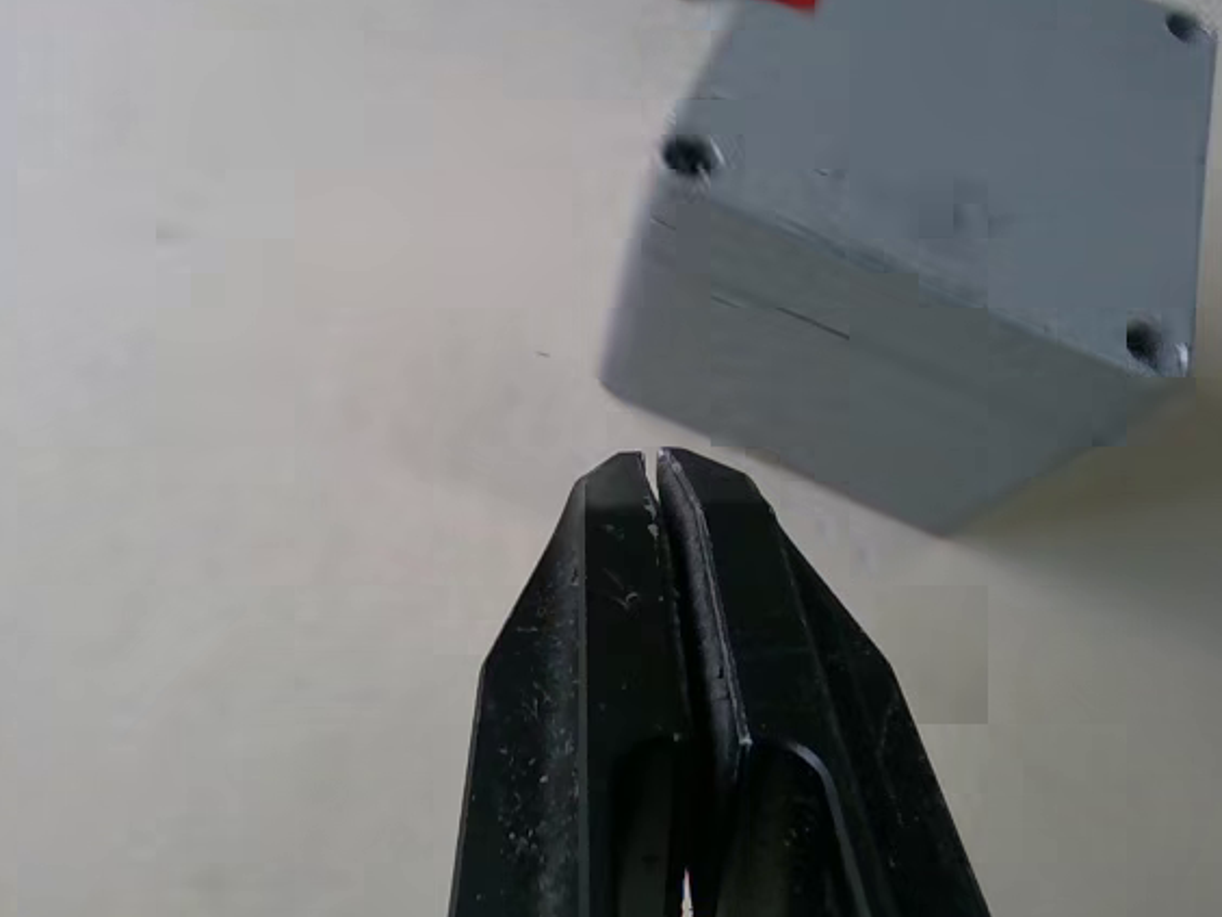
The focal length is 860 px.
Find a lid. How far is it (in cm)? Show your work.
Pixel: (963, 133)
Edge pixels: (732, 23), (1202, 209)
Span in pixels = sqrt((1202 - 732)**2 + (209 - 23)**2) = 505 px
True span ~ 7.1 cm
Depth = focal length * true span / span in pixels = 860 * 7.1 / 505 = 12.1 cm
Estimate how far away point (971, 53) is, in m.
0.129
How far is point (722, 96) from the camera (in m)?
0.116
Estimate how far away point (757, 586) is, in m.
0.068
